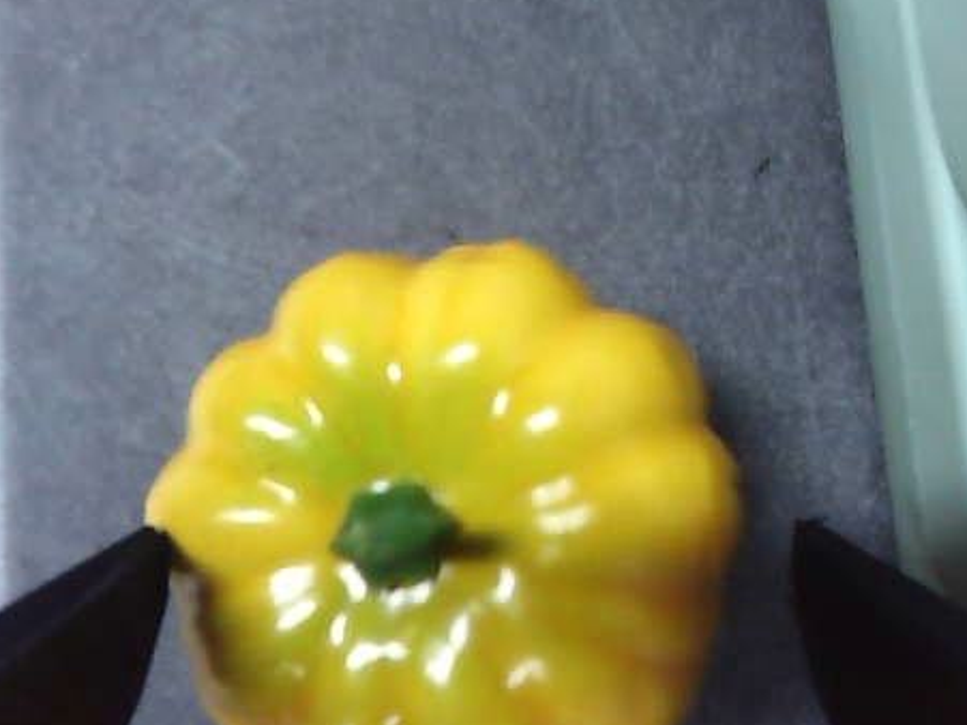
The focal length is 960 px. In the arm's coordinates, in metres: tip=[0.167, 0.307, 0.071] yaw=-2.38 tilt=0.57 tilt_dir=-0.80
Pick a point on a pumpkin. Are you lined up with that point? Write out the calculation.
Pumpkin: pixel (449, 533)
Going straight down, the gripper lands at: (487, 557)
Gap right in the picture ≈ -0.004 m
Gap up in the picture ≈ 0.003 m
Picture right, in the arm's axes = (cos(yaw), sin(yaw)) = (cos(-2.38), sin(-2.38)) = (-0.724, -0.690)
Picture up, in the arm's axes = (-sin(yaw), cos(yaw)) = (0.690, -0.724)
Move = gap right · picture right + gap up · picture up = -0.004 · (-0.724, -0.690) + 0.003 · (0.690, -0.724) = (0.005, 0.001) m
New position = tip + move = (0.167, 0.307) + (0.005, 0.001) = (0.172, 0.308) m
Length of the move = √(0.005² + 0.001²) = 0.005 m
Lined up (within 0.02 m)? 0.005 < 0.02, so yes
